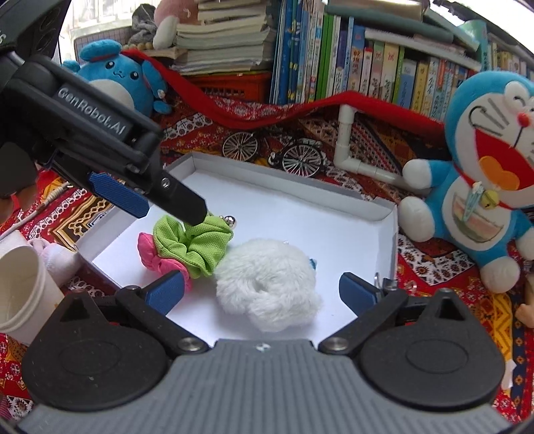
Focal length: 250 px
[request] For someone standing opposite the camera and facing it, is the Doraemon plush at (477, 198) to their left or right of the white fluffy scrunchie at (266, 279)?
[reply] Left.
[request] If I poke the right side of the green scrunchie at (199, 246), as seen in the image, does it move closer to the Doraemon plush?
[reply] No.
